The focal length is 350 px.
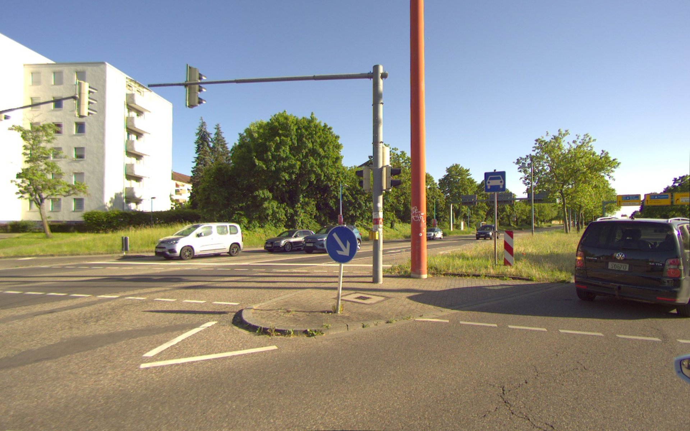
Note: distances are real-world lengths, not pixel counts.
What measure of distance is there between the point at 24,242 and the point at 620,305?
3499cm

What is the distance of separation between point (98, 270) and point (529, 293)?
1391 centimetres

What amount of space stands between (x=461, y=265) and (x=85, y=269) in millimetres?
13247

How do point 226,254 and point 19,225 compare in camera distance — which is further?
point 19,225

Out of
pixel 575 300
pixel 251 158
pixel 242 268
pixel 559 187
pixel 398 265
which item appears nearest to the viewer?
pixel 575 300

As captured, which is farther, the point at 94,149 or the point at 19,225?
the point at 94,149

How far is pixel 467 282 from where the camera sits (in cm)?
872

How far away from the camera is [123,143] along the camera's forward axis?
141 ft

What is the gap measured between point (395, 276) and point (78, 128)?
1854 inches

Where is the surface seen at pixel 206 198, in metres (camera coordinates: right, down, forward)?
(-13.67, -1.82, 34.27)

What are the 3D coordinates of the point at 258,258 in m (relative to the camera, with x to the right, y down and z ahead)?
(-4.21, 1.81, 16.74)

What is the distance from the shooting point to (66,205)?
39746 millimetres

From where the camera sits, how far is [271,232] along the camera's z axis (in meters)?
36.3

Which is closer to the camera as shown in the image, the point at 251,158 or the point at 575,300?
the point at 575,300

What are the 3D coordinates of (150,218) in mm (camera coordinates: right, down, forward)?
(-20508, 17, 36821)

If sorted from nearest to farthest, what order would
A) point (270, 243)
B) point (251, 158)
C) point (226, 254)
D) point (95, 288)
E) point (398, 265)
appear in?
point (95, 288), point (398, 265), point (226, 254), point (270, 243), point (251, 158)

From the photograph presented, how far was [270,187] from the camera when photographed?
139 feet

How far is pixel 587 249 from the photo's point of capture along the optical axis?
20.0ft

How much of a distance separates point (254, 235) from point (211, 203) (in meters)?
5.19

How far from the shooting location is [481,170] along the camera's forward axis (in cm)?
1057

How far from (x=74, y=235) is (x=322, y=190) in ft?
89.5

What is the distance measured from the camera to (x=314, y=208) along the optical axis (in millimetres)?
41932

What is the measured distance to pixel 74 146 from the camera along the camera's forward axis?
131 feet
